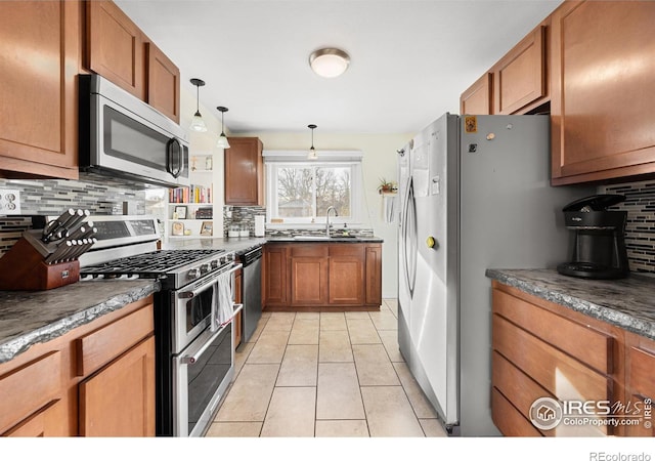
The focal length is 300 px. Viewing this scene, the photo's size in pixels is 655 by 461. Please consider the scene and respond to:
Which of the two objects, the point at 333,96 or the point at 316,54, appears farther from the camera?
the point at 333,96

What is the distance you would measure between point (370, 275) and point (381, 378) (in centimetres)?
162

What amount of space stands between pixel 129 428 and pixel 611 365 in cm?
169

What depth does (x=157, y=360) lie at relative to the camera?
1.32 meters

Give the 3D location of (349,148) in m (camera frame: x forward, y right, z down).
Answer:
(4.44, 0.33, -1.22)

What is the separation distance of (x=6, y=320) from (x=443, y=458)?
3.68 ft

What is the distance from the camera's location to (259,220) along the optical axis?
4145 millimetres

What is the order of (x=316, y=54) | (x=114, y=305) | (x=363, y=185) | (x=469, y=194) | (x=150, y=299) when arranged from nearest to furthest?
(x=114, y=305)
(x=150, y=299)
(x=469, y=194)
(x=316, y=54)
(x=363, y=185)

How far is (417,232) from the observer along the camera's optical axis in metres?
2.01

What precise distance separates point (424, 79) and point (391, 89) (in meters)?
0.33

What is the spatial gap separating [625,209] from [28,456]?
7.54ft

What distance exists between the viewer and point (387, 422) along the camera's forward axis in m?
1.71

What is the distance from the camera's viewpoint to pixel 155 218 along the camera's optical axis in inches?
83.9

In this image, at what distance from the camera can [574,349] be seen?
1089mm

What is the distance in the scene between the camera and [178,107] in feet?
6.85

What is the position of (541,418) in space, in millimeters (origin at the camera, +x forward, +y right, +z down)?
(1237, 883, 774)

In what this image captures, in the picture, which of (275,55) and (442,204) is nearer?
(442,204)

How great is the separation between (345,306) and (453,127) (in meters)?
2.61

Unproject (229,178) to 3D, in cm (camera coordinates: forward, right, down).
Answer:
(395, -129, -68)

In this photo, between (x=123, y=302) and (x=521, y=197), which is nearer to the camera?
(x=123, y=302)

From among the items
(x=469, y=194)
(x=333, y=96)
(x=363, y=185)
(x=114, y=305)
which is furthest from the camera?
(x=363, y=185)

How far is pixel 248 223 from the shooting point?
4414 mm

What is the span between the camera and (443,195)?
163cm
